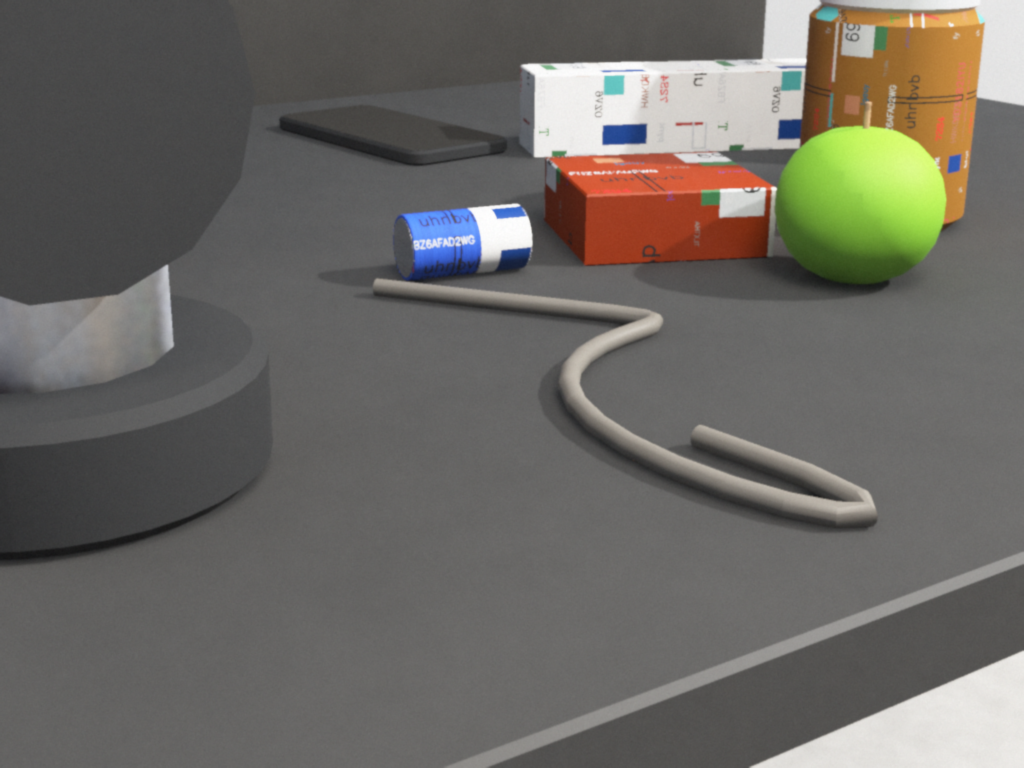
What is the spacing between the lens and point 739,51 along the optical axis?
120.2 centimetres

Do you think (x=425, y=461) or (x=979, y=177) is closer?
(x=425, y=461)

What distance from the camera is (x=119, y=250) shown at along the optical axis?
0.362 m

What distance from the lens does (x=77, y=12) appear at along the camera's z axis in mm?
340

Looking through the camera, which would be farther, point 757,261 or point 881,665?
point 757,261

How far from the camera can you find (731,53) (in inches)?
47.16

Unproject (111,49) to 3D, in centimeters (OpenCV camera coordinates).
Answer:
(-9.1, -7.6, 34.6)

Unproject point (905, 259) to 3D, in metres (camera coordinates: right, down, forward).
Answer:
(0.150, -0.048, 0.580)

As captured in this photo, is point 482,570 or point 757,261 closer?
point 482,570

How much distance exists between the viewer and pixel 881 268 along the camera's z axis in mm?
580

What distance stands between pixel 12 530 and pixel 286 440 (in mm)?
98

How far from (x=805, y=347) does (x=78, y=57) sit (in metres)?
0.278

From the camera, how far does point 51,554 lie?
14.56 inches

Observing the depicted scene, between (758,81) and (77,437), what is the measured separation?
56.5 centimetres

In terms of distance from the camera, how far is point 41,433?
358mm

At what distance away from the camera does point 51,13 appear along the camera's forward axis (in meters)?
0.338

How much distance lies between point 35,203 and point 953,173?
0.442 meters
